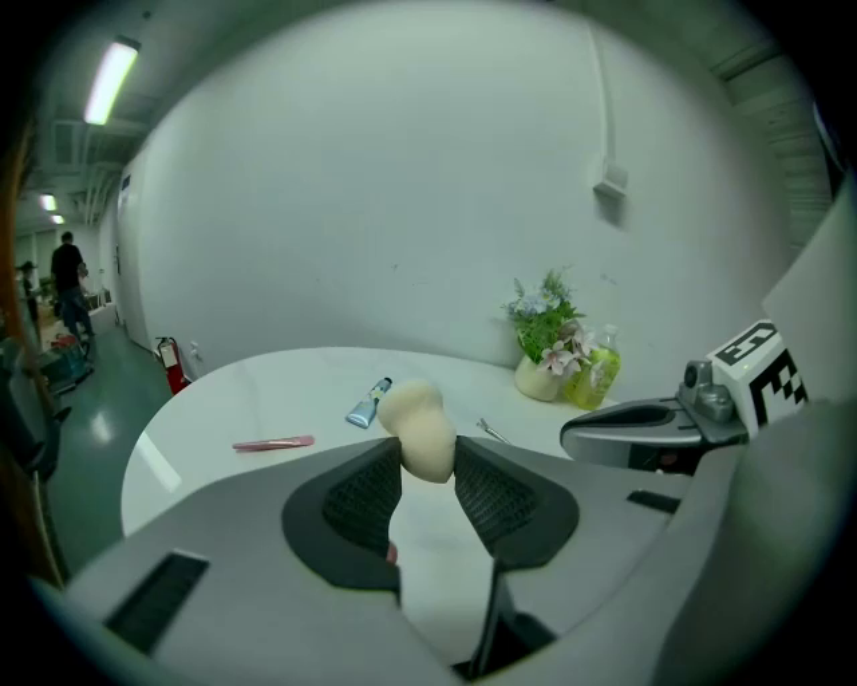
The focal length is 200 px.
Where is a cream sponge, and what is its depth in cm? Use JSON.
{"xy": [411, 416], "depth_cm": 9.4}
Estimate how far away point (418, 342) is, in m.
0.590
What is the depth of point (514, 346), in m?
0.543
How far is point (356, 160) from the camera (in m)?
0.449
